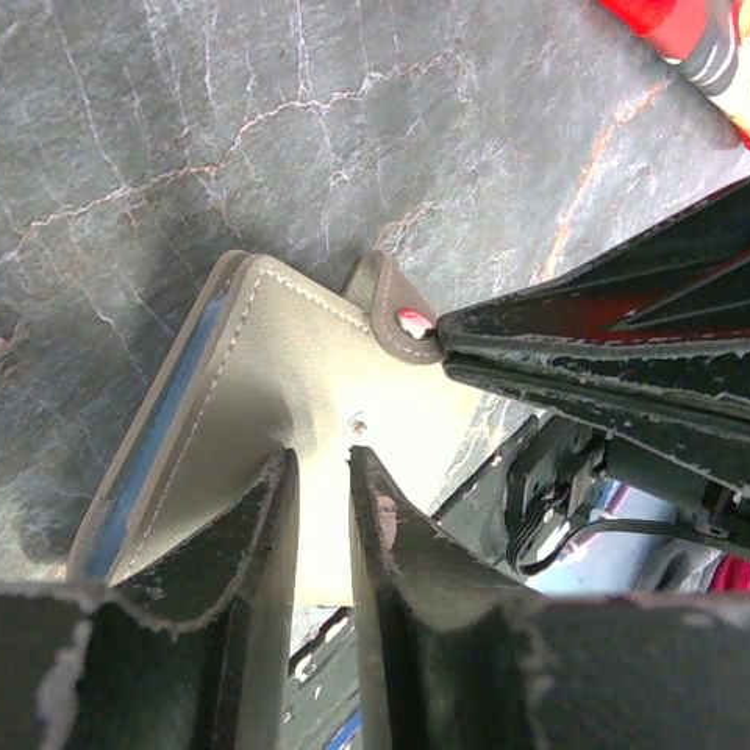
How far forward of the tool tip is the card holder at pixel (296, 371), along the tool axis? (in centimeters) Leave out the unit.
1.2
